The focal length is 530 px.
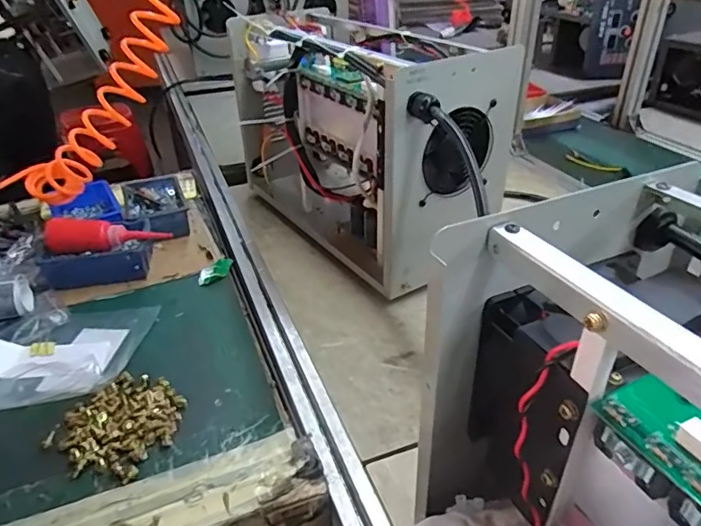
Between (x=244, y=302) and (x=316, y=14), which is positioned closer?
(x=244, y=302)

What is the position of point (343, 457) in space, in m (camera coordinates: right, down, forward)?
(-0.007, 0.193, 0.526)

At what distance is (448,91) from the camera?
605 millimetres

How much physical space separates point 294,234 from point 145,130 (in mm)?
1694

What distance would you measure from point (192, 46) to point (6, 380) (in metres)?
1.56

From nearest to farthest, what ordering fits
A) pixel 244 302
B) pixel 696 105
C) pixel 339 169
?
pixel 244 302 < pixel 339 169 < pixel 696 105

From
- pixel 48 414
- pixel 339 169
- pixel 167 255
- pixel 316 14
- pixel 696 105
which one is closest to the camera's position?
pixel 48 414

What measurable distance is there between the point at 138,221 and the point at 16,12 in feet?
4.42

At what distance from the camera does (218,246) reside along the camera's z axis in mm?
854

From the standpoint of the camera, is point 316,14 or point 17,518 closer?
point 17,518

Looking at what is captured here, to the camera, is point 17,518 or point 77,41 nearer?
point 17,518

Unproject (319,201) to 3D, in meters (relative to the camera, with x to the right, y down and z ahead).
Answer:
(-0.064, -0.128, 1.095)

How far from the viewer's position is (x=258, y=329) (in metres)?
0.68

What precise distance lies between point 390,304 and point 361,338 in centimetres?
7.6

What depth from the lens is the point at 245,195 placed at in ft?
3.39

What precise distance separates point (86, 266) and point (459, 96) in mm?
542

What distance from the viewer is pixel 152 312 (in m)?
0.70

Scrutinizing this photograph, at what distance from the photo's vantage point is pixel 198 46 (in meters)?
1.83

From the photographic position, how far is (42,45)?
1.77 meters

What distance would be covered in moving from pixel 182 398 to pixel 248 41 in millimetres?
598

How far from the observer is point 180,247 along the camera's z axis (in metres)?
0.84

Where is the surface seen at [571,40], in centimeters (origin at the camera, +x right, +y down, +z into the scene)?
(76.2, -77.0, 183.0)

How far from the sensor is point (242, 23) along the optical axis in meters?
0.87
